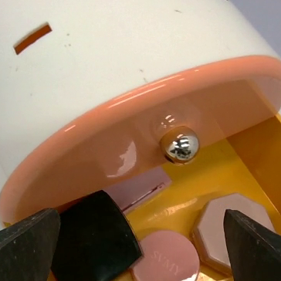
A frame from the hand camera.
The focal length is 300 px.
- lateral move to align with the octagonal pink compact @ (214,223): Right by 5.6 cm
- sideways alignment to the pink square palette @ (138,189): Left by 0.6 cm
- end effector lateral offset to the round pink compact @ (169,265): Right by 2.0 cm
- lateral gap to the black compact @ (95,241): Left by 3.7 cm
